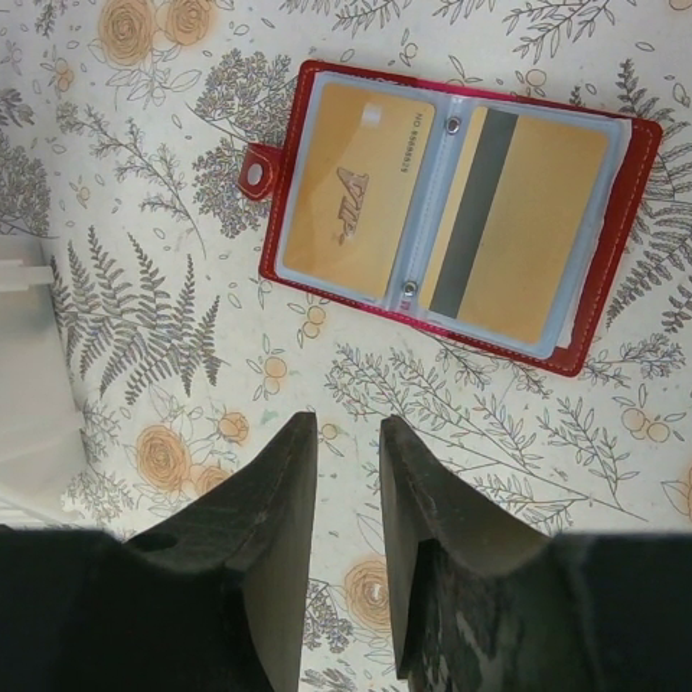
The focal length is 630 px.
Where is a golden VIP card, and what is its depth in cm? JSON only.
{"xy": [364, 154], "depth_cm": 27.3}
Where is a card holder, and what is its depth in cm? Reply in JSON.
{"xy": [457, 191], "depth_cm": 25.8}
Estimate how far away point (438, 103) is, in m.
0.258
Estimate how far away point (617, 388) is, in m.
0.255
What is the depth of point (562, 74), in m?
0.246
